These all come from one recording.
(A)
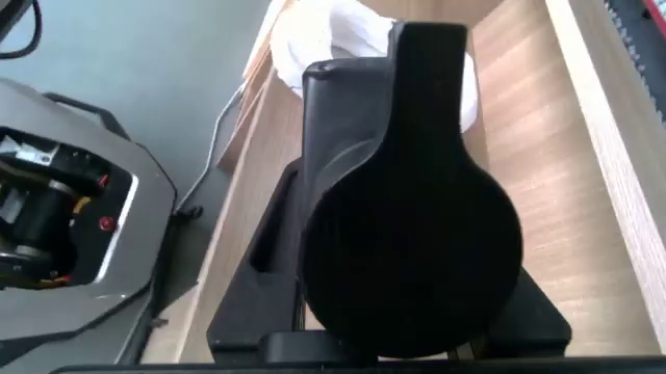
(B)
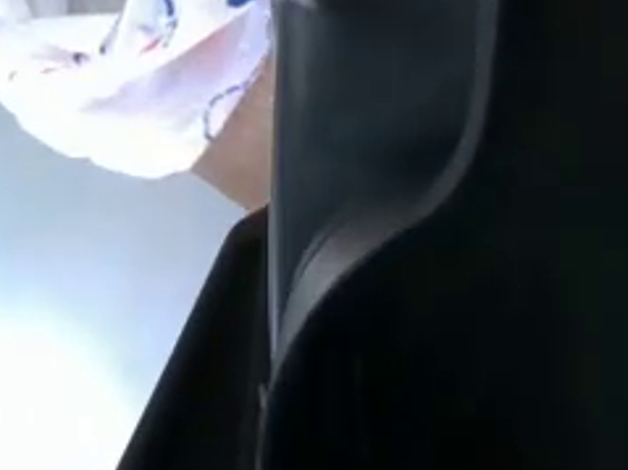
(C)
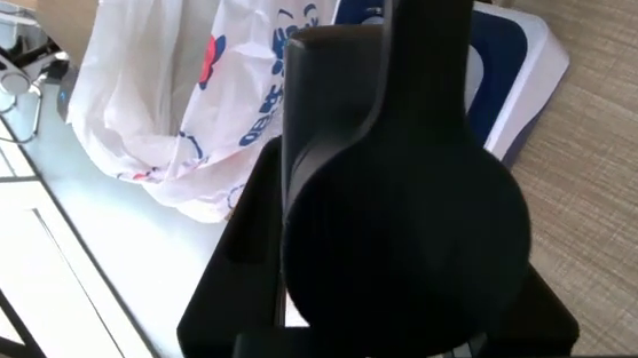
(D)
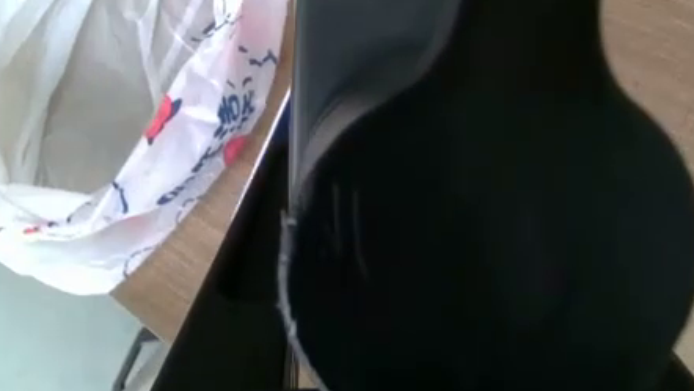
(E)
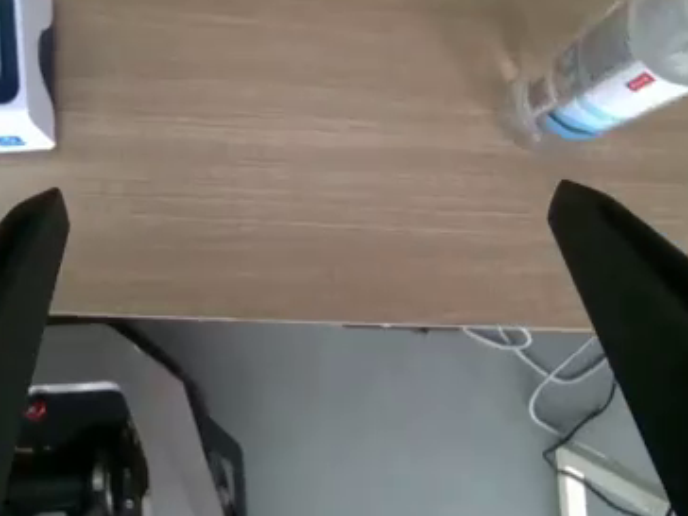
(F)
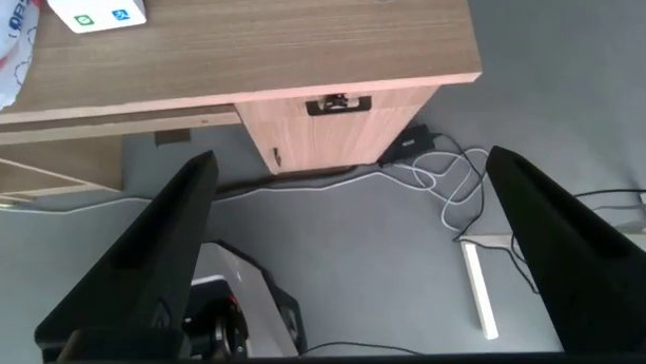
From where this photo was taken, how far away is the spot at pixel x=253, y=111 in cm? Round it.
56
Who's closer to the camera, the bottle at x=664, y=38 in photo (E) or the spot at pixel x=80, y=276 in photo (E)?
bottle at x=664, y=38 in photo (E)
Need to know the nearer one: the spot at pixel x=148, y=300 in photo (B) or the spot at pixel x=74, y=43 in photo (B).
spot at pixel x=74, y=43 in photo (B)
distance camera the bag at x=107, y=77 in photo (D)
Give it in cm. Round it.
40
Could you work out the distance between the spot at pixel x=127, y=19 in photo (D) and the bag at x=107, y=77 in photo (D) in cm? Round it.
5
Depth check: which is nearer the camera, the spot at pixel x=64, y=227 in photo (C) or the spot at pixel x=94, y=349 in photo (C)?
spot at pixel x=94, y=349 in photo (C)
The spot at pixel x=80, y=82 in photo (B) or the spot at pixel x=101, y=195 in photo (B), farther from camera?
spot at pixel x=101, y=195 in photo (B)
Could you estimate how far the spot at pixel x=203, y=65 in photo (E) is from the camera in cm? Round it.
41
